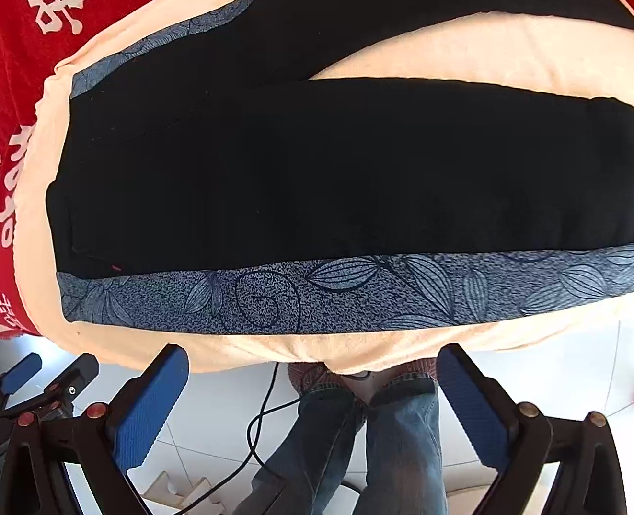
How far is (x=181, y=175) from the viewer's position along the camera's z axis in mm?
225

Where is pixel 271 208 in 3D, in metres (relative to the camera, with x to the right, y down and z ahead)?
(-0.030, -0.033, 0.197)

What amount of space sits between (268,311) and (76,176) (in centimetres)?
28.6

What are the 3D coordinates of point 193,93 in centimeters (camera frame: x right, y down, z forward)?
(-11.7, -15.8, 23.5)

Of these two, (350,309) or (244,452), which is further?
(244,452)

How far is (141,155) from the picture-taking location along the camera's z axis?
0.242 m

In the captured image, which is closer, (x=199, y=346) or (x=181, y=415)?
(x=199, y=346)

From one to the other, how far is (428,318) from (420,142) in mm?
112

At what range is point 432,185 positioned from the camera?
16.5cm

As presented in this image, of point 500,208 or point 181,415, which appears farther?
point 181,415

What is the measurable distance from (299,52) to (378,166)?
4.93 inches

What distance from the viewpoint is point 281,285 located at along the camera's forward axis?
0.672 feet

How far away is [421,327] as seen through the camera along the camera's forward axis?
0.186 metres

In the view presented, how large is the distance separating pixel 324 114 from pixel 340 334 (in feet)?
0.535

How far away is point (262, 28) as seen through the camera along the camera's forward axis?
0.216 meters

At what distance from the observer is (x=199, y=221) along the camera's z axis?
0.219 meters

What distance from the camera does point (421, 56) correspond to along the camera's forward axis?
0.173m

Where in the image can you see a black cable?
(261, 414)
